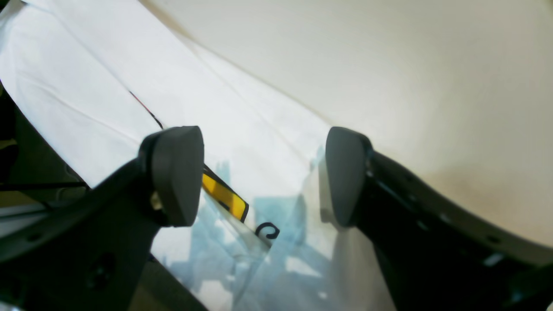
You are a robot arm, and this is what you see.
Question: Please estimate how far the surface at <268, 62> lies from the surface at <73, 99>.
A: 440 mm
B: 232 mm
Answer: B

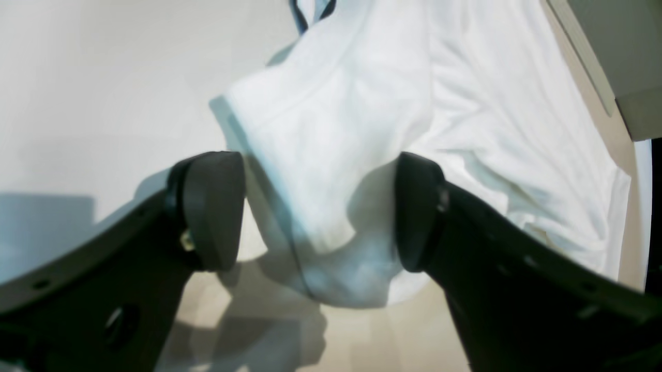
Question: Please estimate how far the surface at <247, 213> lies from the surface at <413, 321>.
A: 78 mm
B: 128 mm
C: 343 mm
D: 209 mm
Answer: B

